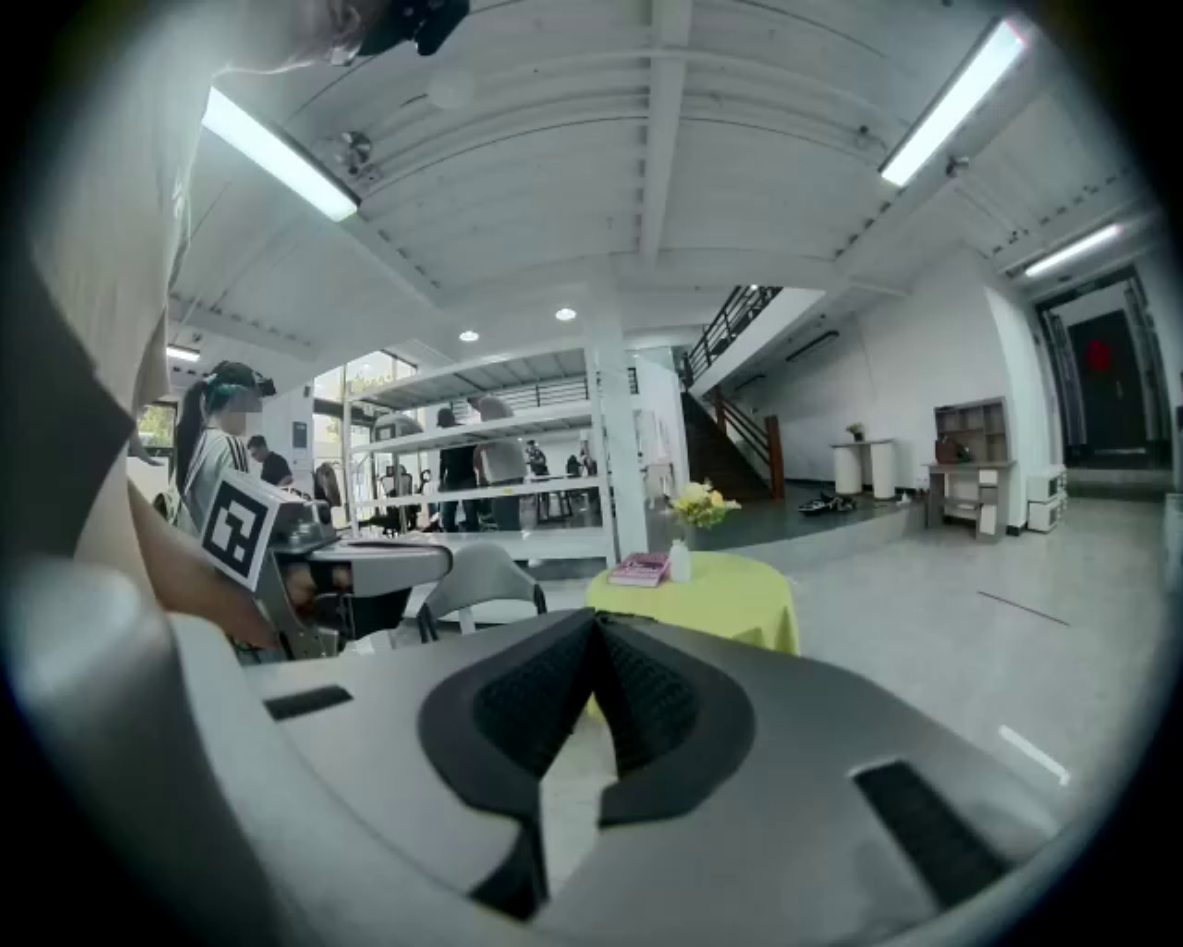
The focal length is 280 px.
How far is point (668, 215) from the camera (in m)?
1.638
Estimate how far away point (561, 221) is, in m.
1.659
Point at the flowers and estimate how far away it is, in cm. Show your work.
Pixel: (701, 505)
Opposite edges: (681, 494), (721, 520)
Size in the image = √((721 − 681)² + (520 − 494)²) = 48 px
Real size ≈ 14.2 cm
Distance = focal length × real size ÷ size in the image = 280 × 14.2 ÷ 48 = 82.8 cm
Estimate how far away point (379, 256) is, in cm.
138.9
